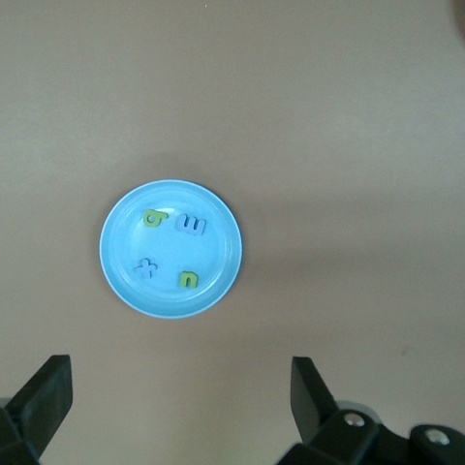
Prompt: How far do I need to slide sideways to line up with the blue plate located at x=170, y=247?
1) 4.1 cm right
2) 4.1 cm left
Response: 2

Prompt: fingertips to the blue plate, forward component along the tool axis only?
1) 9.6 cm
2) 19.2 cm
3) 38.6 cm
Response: 3

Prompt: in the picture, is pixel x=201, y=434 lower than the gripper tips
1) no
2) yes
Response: 2

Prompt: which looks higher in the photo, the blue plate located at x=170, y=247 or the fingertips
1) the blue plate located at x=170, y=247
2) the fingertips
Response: 1

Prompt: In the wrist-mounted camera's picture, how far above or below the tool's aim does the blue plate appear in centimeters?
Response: 1.3 cm up.

